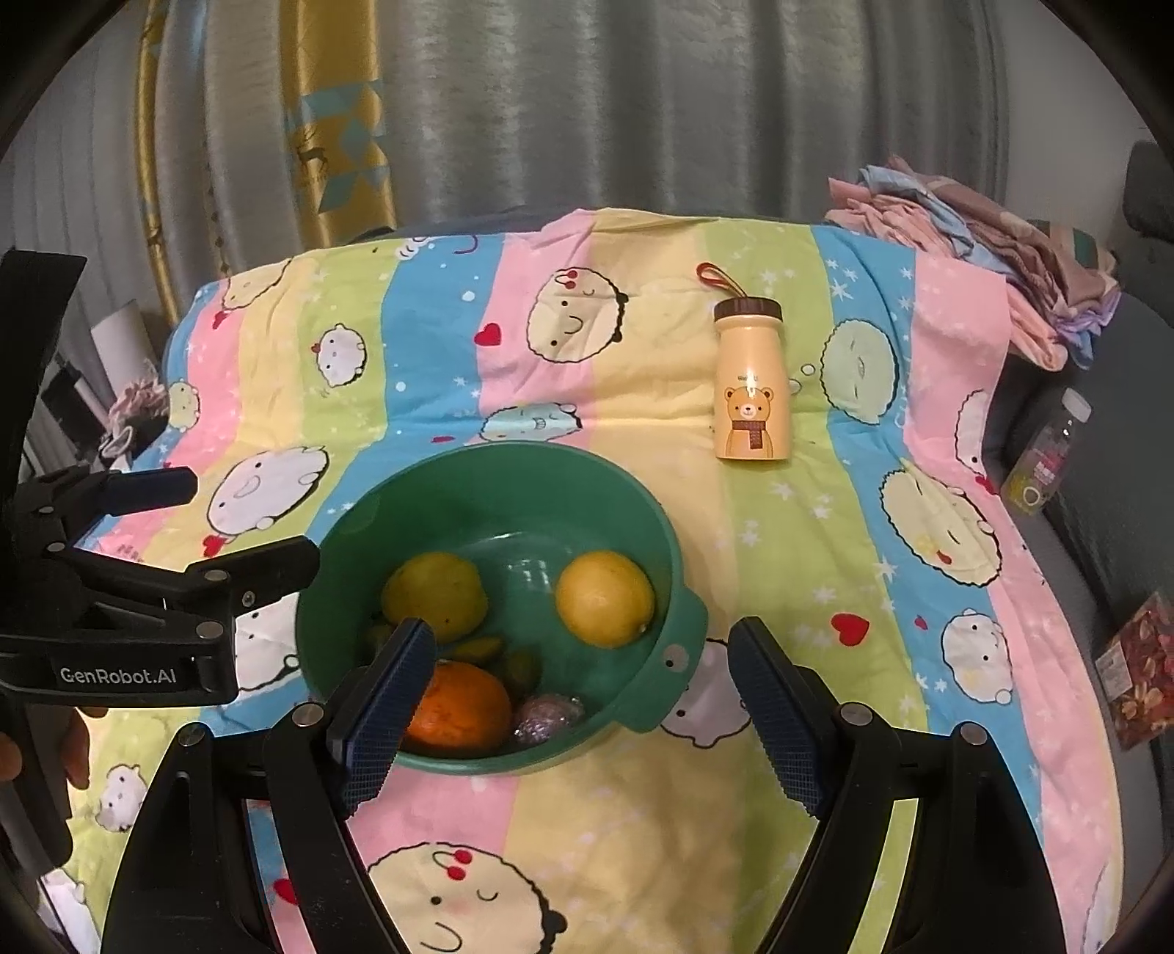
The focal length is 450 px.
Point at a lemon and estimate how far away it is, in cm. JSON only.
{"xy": [605, 601], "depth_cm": 23.7}
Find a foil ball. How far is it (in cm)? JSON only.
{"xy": [544, 717], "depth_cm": 20.5}
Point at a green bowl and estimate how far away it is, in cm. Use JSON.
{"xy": [519, 508], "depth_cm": 30.7}
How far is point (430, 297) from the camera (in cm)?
41.9
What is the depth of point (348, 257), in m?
0.431
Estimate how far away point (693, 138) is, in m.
0.617
